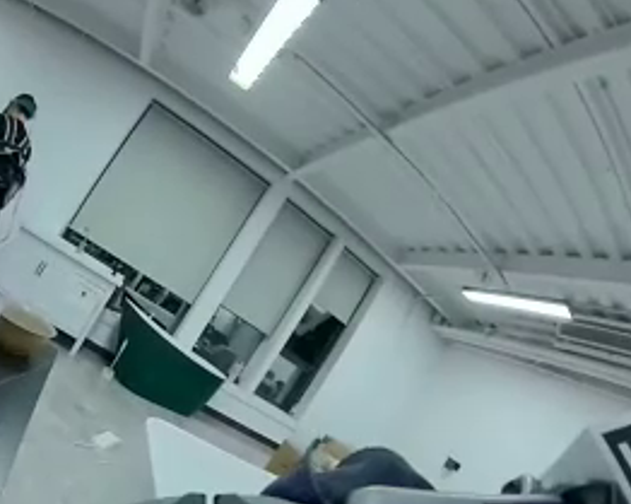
* **range to the surface at column 150, row 365:** 2.7 m
* **the surface at column 393, row 319 distance from viewpoint:** 5.0 m
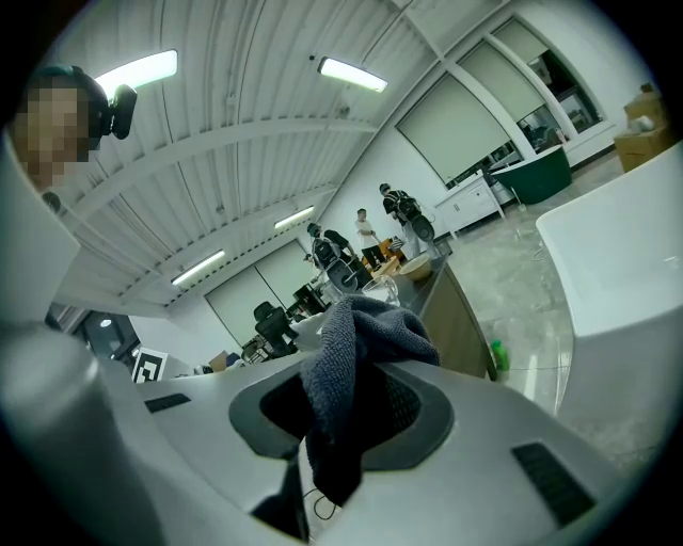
* **range to the surface at column 236, row 213:** 2.6 m
* **the surface at column 397, row 279 distance from viewpoint:** 0.7 m
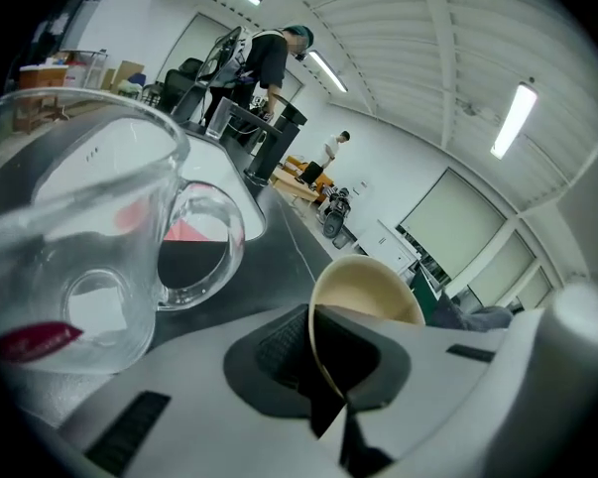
* **range to the surface at column 328, row 222:** 2.5 m
* **the surface at column 244, row 313 distance from viewpoint:** 0.1 m
